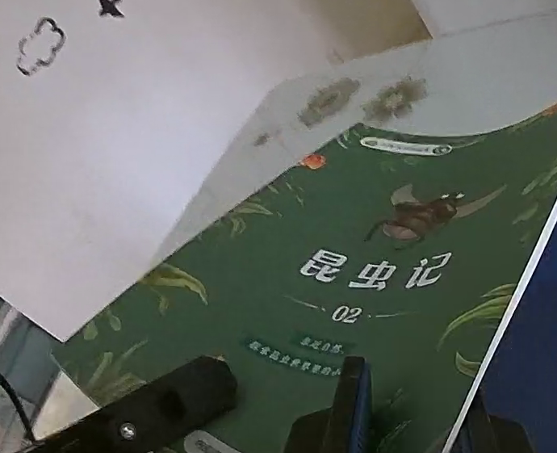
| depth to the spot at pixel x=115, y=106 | 5 feet |
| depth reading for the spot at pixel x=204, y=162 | 5 feet |
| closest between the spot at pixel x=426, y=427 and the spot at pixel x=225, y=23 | the spot at pixel x=426, y=427 |
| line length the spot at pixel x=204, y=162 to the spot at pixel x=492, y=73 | 4 feet |
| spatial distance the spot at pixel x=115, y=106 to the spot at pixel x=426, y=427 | 5 feet |
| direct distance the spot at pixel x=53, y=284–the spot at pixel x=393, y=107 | 4 feet |
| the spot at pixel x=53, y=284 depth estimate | 4 feet |
